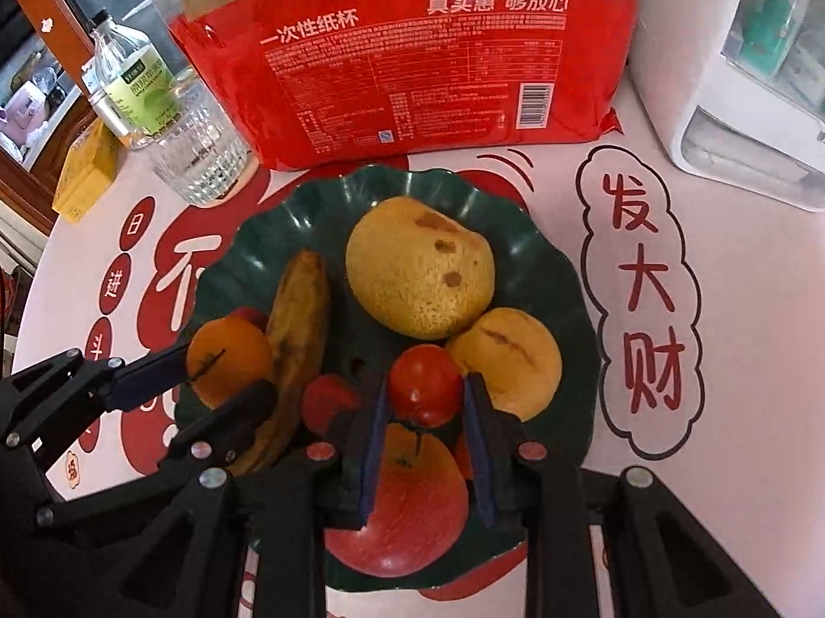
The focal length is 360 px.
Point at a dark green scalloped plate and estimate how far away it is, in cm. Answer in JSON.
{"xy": [563, 261], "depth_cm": 17.7}
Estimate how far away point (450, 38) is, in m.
0.15
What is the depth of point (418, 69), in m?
0.17
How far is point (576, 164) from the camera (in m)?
0.23
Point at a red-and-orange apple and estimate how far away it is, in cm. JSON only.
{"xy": [405, 507], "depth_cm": 10.9}
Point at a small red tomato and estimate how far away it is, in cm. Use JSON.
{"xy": [426, 385], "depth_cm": 10.9}
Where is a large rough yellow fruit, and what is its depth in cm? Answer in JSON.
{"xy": [419, 268], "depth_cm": 14.1}
